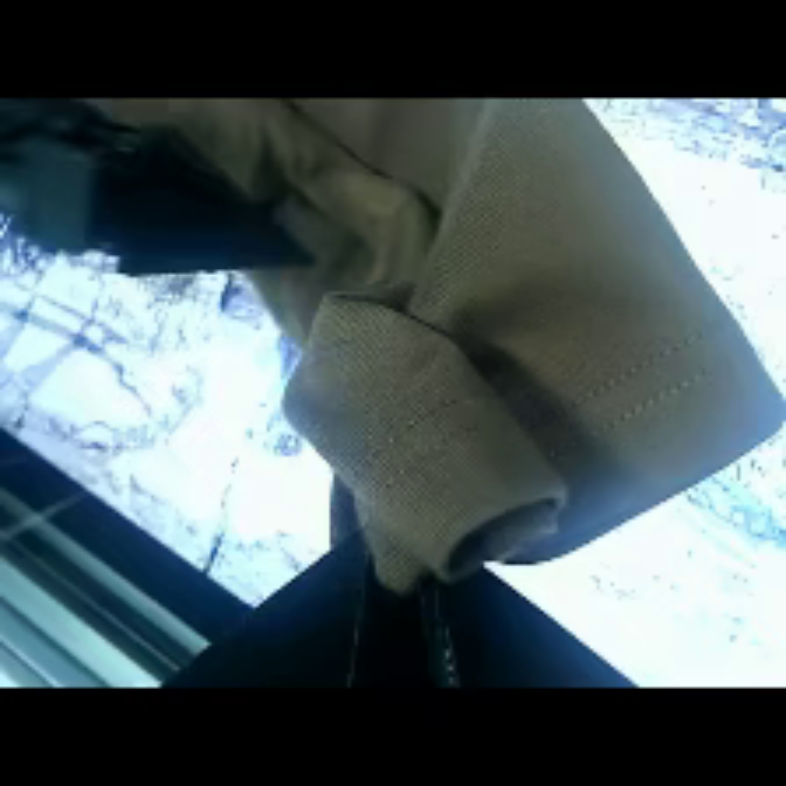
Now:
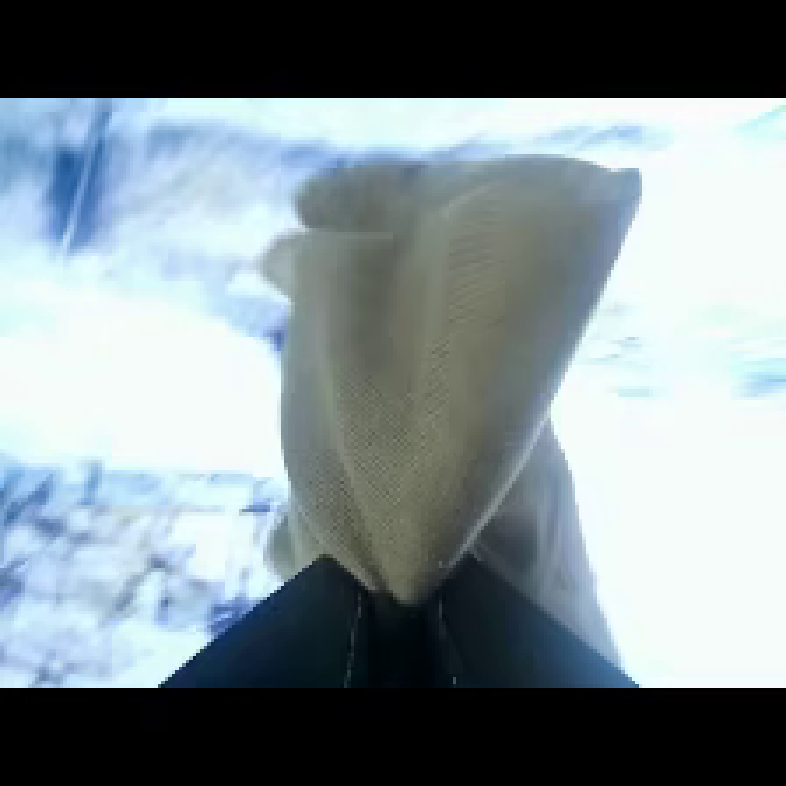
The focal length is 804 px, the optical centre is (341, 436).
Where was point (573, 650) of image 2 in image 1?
on the gripper
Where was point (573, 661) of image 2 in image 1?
on the gripper
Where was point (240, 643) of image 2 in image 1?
on the gripper
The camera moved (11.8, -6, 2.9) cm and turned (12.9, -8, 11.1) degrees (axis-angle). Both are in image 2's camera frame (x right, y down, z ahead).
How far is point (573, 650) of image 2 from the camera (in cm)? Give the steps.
Same point in image 1: it moves with the camera, so can't triangulate
Depth by eye: about 10.8 cm
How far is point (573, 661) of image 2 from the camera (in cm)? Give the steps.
Same point in image 1: it moves with the camera, so can't triangulate
Depth by eye: about 10.5 cm
